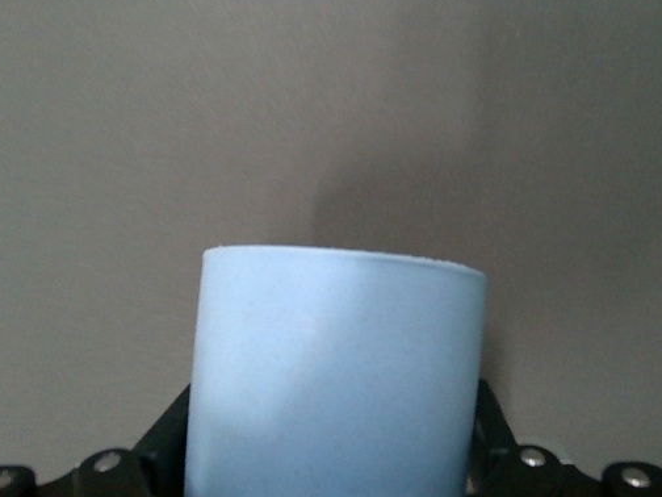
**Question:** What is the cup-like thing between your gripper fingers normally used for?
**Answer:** A cup is normally used for holding drinks.

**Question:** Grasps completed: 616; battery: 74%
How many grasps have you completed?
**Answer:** 616 grasps

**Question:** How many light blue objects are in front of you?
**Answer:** There is one light blue object.

**Question:** Tell me which of the point at <192, 104> and the point at <246, 335> is more distant from the lens.
**Answer:** point at <192, 104>

**Question:** Work out how far the point at <109, 158> is from the camera's viewpoint. Measure in m.
**Answer:** 0.210

**Question:** For my depth test, please say which of the point at <568, 96> and the cup at <338, 383> is the farther object.
**Answer:** point at <568, 96>

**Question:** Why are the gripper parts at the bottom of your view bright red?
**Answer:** They aren't bright red; the gripper parts are black with silver-coloured screws.

